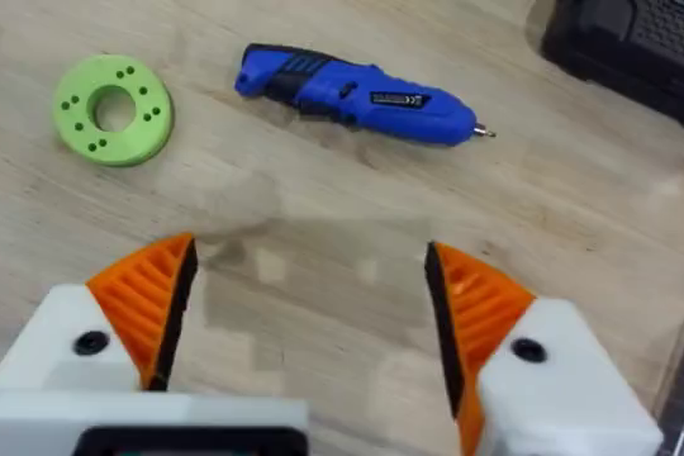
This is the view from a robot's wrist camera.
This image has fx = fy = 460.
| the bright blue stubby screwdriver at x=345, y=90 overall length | 198 millimeters. |
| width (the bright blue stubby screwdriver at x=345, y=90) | 51 millimeters. |
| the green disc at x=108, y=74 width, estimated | 90 millimeters. |
